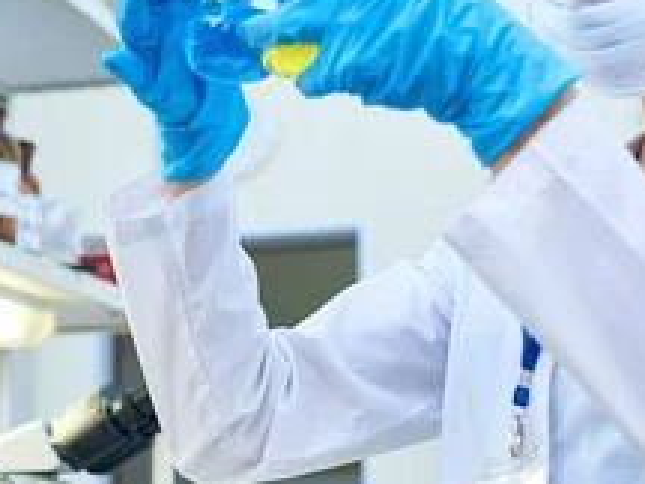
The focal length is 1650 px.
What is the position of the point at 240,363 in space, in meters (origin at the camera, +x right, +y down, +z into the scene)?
(-0.07, 0.10, 1.35)

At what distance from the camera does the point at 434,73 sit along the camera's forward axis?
41.7 inches

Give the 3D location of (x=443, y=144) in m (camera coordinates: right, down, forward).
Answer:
(0.36, -0.29, 4.93)

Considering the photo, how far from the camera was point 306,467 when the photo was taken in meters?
1.41

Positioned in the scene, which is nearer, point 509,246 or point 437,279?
point 509,246

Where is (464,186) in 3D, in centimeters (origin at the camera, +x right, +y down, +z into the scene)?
(42, -16, 491)

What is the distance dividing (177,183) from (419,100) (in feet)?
1.12

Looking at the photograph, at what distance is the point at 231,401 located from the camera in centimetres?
135

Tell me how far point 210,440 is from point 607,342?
1.60ft

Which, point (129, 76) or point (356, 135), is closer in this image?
point (129, 76)

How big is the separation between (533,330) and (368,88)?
206 mm

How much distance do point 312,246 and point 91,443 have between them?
121 inches

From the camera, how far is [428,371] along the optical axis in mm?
1436

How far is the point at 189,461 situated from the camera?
1.37 meters

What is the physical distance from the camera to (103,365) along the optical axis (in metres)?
5.21

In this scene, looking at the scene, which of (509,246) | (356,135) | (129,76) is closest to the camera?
(509,246)

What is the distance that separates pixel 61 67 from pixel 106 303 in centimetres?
51

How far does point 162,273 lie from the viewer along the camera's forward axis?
1.34 metres

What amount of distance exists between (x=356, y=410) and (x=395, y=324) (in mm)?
82

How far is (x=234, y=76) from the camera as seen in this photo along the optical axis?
4.35 feet

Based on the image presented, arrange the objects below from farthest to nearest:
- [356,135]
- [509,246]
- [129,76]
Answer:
[356,135]
[129,76]
[509,246]

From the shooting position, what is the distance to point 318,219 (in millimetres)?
5002

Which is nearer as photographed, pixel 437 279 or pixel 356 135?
pixel 437 279
